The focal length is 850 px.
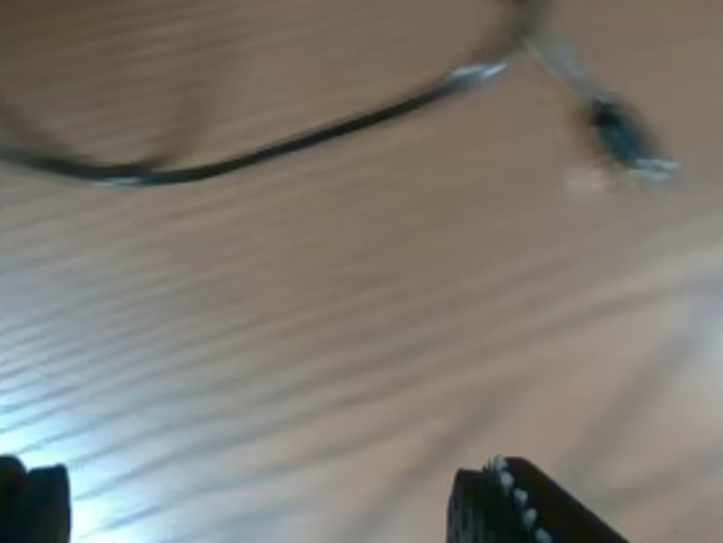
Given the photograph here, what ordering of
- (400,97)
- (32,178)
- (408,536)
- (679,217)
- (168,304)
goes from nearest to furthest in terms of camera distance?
(32,178) < (168,304) < (400,97) < (408,536) < (679,217)

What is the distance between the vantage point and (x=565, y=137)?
0.871 feet

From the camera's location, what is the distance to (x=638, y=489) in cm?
30.4

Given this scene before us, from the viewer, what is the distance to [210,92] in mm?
203

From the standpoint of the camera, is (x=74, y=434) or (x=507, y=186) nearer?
(x=74, y=434)

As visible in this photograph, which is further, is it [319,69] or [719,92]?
[719,92]

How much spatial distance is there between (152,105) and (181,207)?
0.084 feet

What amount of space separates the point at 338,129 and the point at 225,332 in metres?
0.061

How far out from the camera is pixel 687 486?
0.317 m

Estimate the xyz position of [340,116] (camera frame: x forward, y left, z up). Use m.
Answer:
(0.223, 0.006, 0.041)

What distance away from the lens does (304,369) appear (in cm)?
22.9

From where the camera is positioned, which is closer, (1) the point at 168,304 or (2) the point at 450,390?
(1) the point at 168,304

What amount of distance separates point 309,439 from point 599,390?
106 millimetres

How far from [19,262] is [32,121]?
0.032 meters

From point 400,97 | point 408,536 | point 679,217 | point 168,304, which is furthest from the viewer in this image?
point 679,217

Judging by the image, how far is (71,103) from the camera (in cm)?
18.6

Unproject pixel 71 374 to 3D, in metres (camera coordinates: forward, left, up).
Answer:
(0.195, 0.068, -0.024)

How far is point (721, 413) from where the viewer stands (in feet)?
1.054

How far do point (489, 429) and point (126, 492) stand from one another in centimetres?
11.2

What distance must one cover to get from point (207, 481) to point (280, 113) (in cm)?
9.6

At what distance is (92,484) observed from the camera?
0.202 meters

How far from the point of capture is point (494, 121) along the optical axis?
0.250 meters

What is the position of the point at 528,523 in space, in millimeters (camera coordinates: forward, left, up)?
(86, -16, -24)
